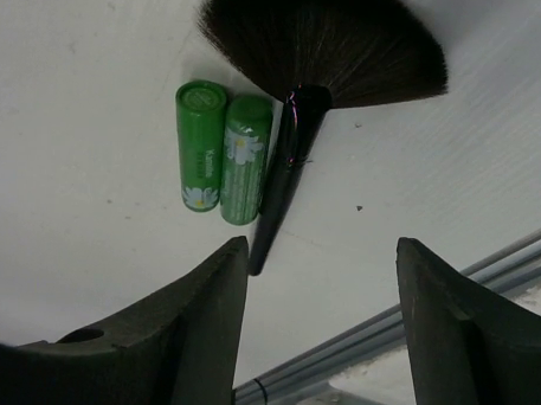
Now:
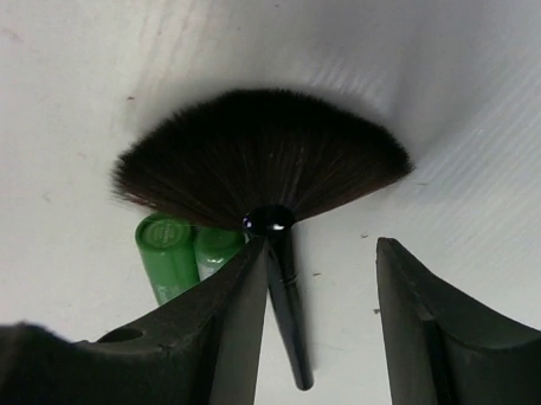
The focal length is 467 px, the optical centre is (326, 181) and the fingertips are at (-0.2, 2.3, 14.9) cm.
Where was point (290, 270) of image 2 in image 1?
[305, 151]
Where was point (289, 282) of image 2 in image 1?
[298, 163]
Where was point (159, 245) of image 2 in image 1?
[195, 108]
